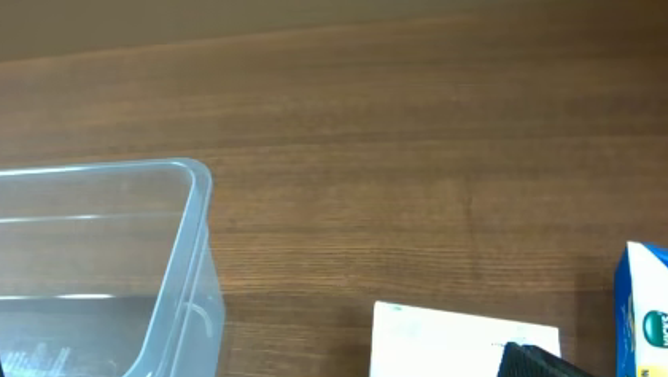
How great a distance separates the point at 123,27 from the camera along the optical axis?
60.2 centimetres

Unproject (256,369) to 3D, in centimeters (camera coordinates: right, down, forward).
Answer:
(-4.1, 9.6, 27.2)

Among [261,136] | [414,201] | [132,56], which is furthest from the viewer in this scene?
[132,56]

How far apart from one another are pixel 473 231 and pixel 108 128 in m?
0.34

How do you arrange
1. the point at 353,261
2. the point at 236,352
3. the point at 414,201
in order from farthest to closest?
the point at 414,201 > the point at 353,261 > the point at 236,352

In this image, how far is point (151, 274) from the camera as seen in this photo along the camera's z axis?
0.30 metres

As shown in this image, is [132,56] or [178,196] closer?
[178,196]

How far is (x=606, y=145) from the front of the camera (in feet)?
1.30

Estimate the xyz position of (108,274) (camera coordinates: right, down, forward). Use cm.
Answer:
(-13.8, 5.3, 30.3)

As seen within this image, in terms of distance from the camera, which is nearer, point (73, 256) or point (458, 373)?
point (458, 373)

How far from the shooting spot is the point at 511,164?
0.39m

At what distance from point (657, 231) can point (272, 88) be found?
1.073 feet

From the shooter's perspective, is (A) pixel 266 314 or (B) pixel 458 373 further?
(A) pixel 266 314

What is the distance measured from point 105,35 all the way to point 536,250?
54.3 cm

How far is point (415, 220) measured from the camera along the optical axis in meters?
0.35

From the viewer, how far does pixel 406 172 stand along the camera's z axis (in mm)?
388

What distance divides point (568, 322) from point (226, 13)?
48.1 cm

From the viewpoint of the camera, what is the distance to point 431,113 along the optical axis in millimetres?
445

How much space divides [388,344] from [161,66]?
16.75 inches

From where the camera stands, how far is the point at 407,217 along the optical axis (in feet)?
1.16

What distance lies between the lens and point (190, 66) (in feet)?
1.83

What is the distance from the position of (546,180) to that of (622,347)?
0.14 m

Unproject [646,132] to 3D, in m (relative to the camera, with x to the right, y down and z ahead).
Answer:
(0.223, -0.041, 0.403)
